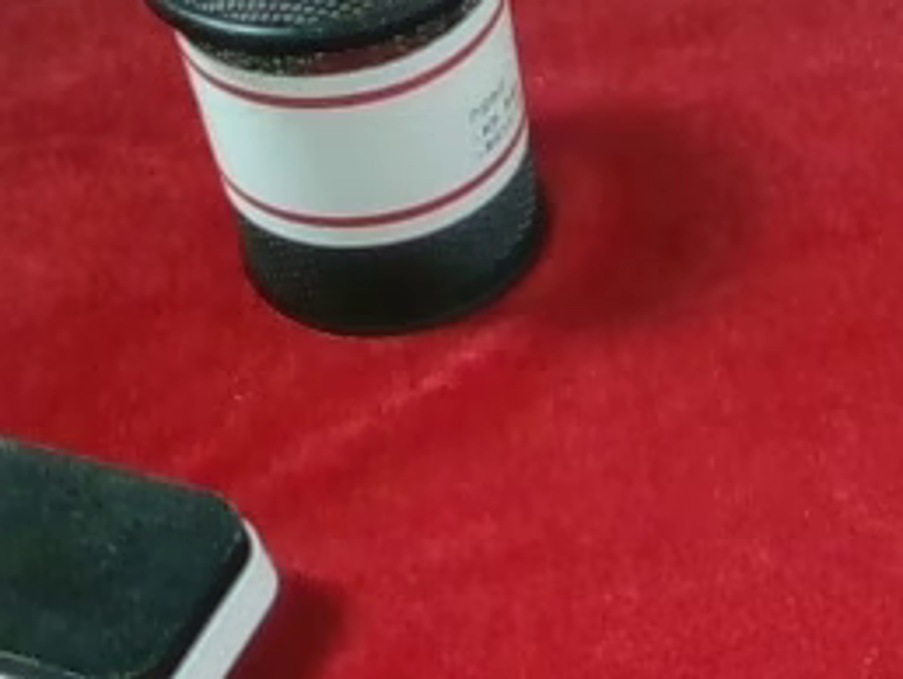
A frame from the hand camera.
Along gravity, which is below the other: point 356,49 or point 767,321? point 767,321
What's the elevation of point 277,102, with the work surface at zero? 7.2 cm
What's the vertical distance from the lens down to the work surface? 37.8 cm
